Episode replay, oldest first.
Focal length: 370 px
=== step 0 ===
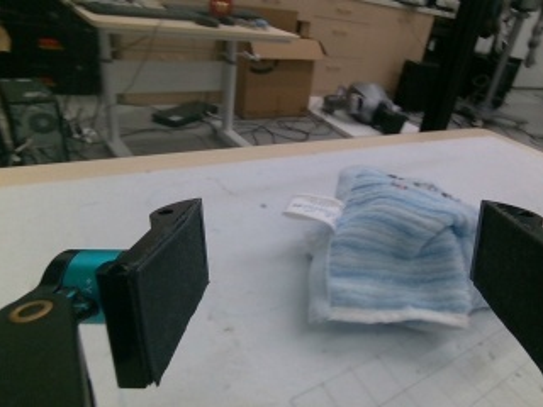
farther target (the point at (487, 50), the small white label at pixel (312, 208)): the point at (487, 50)
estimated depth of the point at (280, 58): 233.2 cm
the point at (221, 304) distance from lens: 23.6 cm
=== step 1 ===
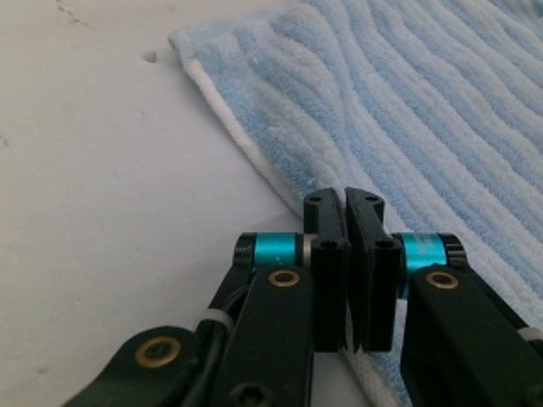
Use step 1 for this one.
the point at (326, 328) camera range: 7.9 cm
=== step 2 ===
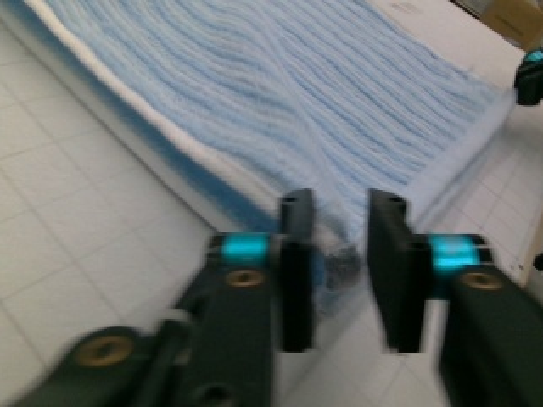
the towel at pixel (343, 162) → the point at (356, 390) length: 11.0 cm
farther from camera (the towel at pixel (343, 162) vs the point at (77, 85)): the towel at pixel (343, 162)
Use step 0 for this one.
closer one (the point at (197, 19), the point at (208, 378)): the point at (208, 378)
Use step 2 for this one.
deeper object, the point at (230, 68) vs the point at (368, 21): the point at (368, 21)
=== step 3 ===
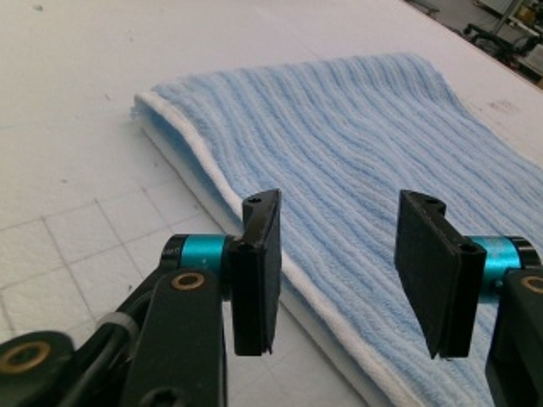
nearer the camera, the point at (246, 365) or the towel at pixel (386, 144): the point at (246, 365)
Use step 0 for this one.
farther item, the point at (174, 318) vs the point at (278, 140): the point at (278, 140)
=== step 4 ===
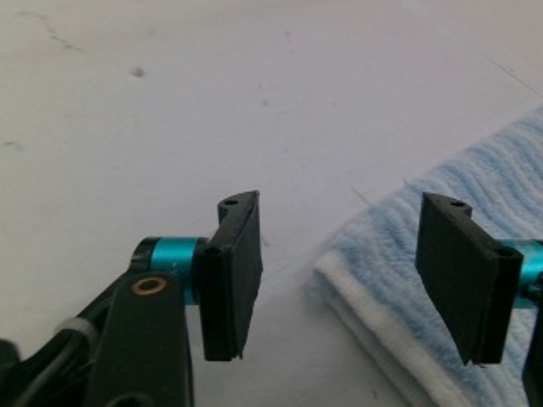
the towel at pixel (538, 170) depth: 15.5 cm
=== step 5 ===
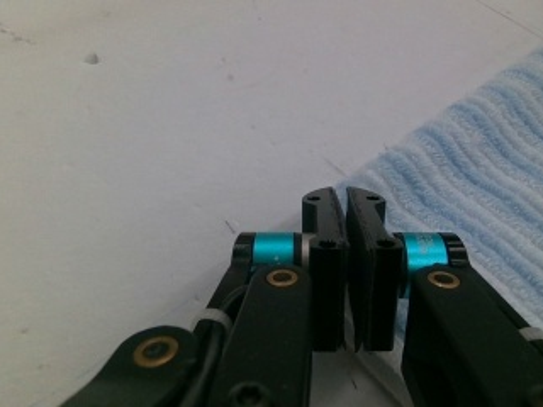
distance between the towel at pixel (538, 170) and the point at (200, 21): 16.1 cm
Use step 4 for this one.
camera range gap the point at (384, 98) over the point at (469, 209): 9.1 cm
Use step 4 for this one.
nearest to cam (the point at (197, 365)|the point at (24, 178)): the point at (197, 365)
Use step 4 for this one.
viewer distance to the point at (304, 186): 14.2 cm
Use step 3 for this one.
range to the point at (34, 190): 15.6 cm
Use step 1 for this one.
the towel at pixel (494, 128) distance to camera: 15.2 cm
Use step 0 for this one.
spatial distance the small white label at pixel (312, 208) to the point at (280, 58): 228.8 cm
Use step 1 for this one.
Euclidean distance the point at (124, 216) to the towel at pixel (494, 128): 15.1 cm
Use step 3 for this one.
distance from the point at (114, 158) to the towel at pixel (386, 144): 17.2 cm
